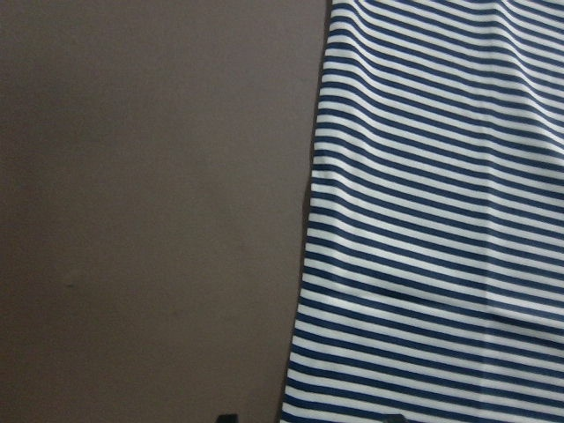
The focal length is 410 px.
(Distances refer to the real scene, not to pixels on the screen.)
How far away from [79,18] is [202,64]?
0.056 meters

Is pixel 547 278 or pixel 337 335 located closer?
pixel 337 335

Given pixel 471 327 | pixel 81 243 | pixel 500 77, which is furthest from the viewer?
pixel 500 77

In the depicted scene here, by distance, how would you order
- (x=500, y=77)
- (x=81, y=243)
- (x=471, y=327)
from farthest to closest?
(x=500, y=77) → (x=471, y=327) → (x=81, y=243)

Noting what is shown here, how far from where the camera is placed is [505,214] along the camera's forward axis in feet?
0.652

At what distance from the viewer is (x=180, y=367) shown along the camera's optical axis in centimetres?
16.4

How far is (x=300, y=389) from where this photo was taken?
16.9 cm

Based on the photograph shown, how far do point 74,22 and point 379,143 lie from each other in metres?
0.146

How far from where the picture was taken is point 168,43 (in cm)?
18.2

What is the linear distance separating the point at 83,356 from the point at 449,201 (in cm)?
17.3

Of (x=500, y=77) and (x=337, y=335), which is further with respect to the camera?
(x=500, y=77)

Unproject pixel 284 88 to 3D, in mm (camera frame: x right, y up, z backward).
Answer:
(1, 57, -187)

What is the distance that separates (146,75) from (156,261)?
8.1 centimetres

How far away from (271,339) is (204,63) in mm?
124

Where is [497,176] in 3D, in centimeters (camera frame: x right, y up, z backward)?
(10.6, 1.8, -20.2)

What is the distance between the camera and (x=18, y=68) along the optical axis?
0.560 ft

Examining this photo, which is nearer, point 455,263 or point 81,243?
point 81,243

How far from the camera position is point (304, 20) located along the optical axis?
0.193 metres

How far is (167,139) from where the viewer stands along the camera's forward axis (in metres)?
0.176

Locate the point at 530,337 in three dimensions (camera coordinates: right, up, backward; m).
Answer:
(0.115, -0.057, -0.189)

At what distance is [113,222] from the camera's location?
16.8cm

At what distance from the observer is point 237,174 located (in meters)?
0.178

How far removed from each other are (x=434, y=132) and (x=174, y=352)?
0.156m
